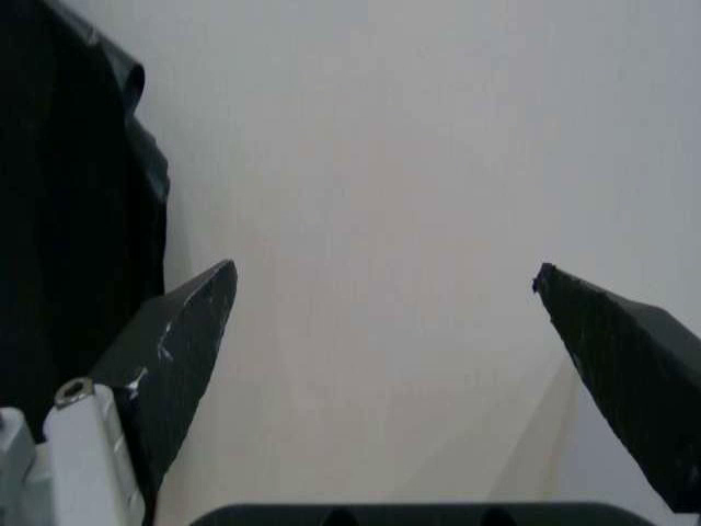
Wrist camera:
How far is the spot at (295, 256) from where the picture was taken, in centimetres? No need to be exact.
35 centimetres, roughly.

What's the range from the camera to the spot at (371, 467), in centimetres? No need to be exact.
About 41 centimetres from the camera.

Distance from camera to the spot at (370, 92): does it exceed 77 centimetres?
no

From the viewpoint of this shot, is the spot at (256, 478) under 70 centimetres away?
yes

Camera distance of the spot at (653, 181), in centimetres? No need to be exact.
Somewhere near 40 centimetres.

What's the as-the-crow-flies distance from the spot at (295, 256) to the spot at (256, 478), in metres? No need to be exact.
The distance is about 0.19 metres.

